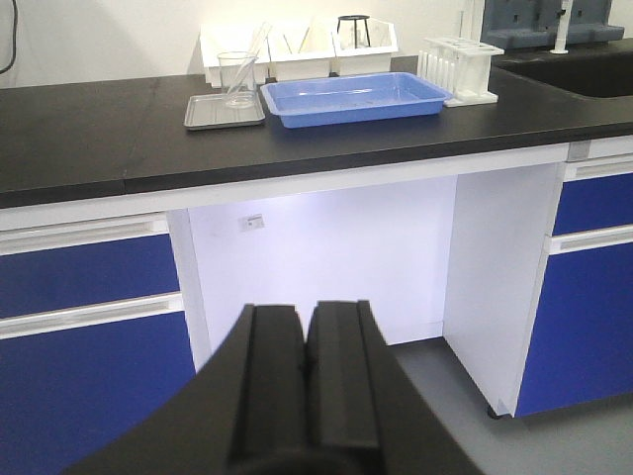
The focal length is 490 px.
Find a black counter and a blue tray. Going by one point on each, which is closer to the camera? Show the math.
Black counter: at (89, 135), depth ≈ 86.2 cm
Blue tray: at (356, 94), depth ≈ 103.7 cm
Compare the depths: 86.2 < 103.7
Answer: black counter
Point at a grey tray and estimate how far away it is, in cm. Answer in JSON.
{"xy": [204, 115], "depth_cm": 94.0}
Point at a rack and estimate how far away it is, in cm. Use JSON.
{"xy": [464, 70], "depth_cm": 91.7}
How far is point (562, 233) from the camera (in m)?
0.886
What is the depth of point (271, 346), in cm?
10.2
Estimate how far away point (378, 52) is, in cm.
116.9
